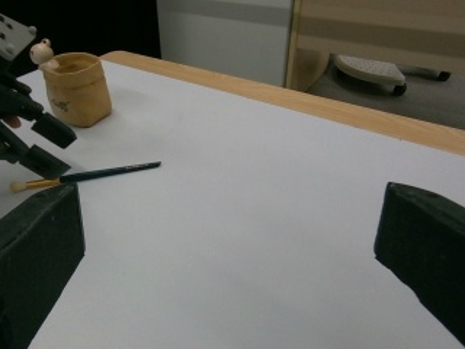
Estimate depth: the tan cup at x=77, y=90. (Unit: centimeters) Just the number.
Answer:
39.1
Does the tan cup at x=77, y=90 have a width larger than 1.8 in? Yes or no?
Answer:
yes
